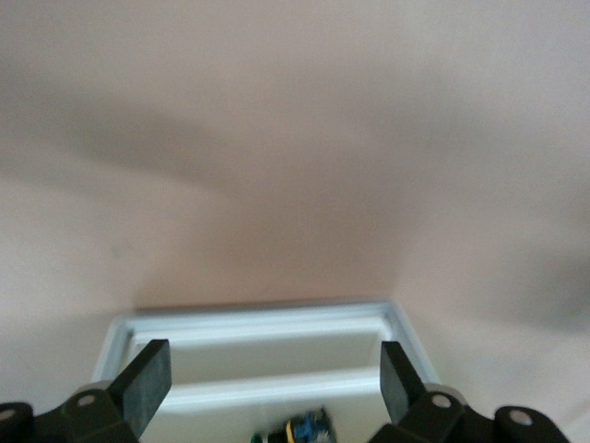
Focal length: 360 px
shallow white tray in frame	Yes.
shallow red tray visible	No.
